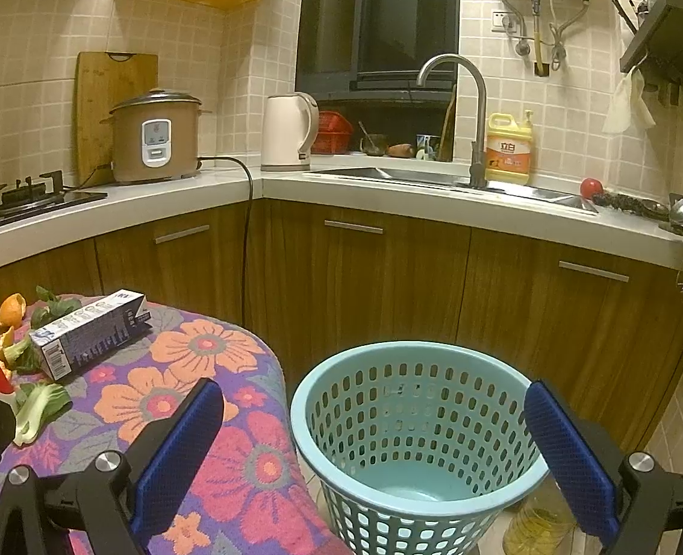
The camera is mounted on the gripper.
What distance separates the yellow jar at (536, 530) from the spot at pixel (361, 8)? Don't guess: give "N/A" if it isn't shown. About 1.804 m.
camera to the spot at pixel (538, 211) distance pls About 0.579 m.
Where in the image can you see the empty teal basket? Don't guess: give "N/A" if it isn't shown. (415, 451)
